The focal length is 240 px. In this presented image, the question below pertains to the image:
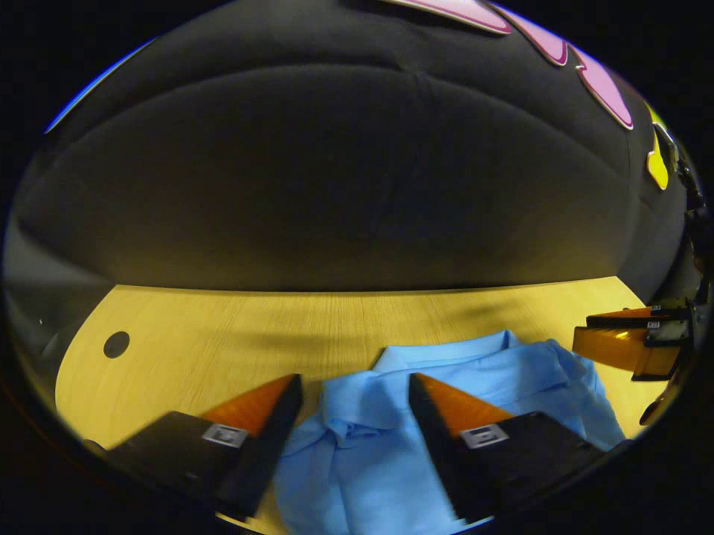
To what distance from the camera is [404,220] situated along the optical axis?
189 millimetres

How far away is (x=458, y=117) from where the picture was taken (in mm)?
110

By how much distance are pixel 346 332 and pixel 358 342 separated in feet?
0.060

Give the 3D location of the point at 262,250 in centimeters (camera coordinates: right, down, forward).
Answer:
(-8.9, -1.9, 21.2)

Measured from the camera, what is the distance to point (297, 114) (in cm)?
10.8

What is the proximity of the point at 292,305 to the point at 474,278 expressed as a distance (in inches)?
8.80

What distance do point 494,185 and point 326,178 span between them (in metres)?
0.128

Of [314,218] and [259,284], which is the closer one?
[314,218]

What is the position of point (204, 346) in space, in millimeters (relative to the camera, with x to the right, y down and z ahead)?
(-160, 93, 200)

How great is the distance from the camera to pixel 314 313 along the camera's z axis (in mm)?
255

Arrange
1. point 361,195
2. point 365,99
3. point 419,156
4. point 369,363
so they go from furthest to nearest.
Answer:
1. point 369,363
2. point 361,195
3. point 419,156
4. point 365,99

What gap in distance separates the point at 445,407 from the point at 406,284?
192mm

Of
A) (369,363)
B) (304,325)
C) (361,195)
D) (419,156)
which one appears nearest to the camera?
(419,156)

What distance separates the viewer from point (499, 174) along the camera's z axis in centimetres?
14.5

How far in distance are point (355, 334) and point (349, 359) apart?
3.4 centimetres

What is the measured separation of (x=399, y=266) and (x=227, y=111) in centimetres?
21.9

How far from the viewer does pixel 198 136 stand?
10.7cm

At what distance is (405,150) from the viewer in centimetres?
13.4

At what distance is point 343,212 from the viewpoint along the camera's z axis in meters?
0.180

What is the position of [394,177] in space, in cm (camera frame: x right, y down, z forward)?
(2.6, -7.1, 15.3)

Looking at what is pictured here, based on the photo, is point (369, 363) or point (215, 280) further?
point (215, 280)

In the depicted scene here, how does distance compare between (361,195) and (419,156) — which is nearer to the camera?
(419,156)

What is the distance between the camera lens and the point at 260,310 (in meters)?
0.253
